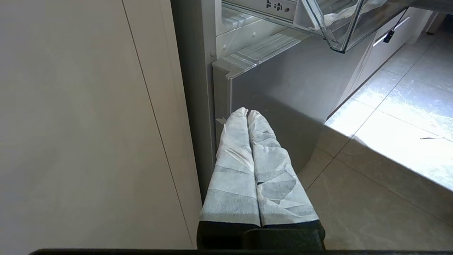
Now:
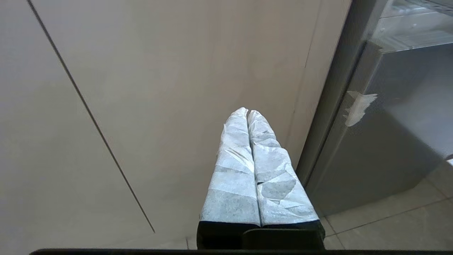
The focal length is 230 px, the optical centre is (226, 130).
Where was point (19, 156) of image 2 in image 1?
out of view
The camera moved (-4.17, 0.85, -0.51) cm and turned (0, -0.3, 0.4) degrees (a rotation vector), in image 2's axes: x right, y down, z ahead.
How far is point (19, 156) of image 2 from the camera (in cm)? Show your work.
In image 1: out of view, so can't triangulate
Estimated depth ≈ 40.1 cm
